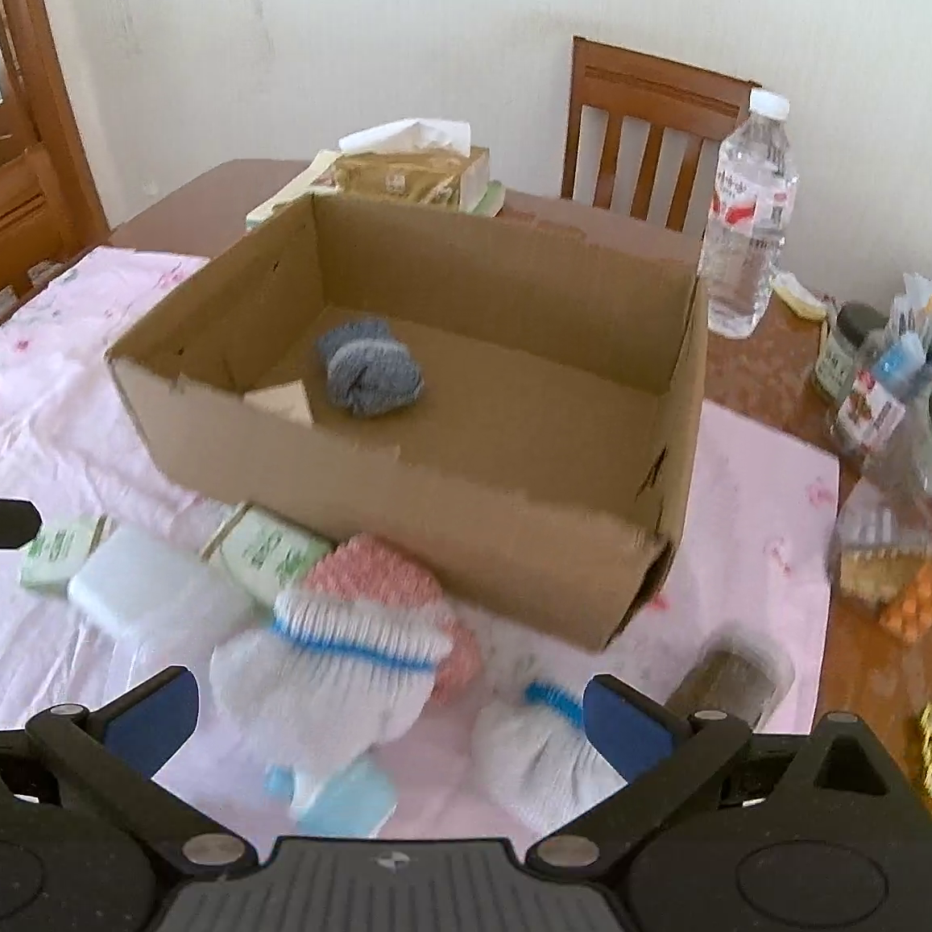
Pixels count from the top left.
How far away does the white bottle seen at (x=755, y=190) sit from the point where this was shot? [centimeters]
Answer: 33.5 cm or so.
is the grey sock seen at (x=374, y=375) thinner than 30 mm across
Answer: No.
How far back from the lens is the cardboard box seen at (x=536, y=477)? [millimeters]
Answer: Maybe 358 mm.
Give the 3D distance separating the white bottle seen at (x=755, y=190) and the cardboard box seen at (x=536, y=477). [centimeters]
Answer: Around 29.3 cm.
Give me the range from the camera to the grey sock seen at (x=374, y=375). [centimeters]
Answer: 36.5 cm from the camera.
